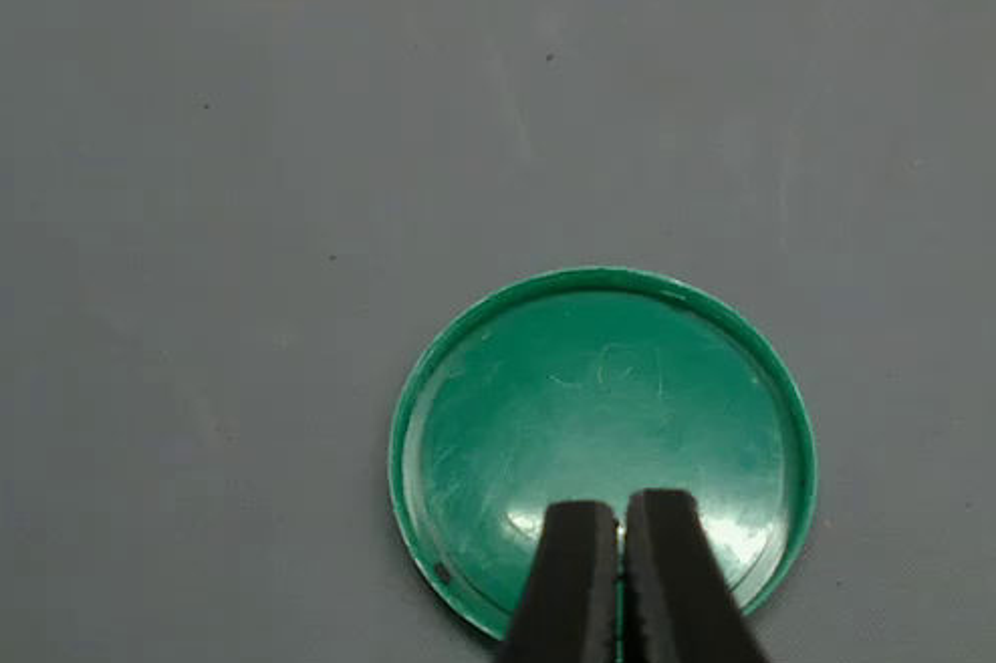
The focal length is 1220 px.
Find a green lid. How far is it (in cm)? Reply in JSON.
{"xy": [591, 383], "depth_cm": 26.6}
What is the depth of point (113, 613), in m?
0.244
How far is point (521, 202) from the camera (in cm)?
29.5
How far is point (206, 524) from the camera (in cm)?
25.3
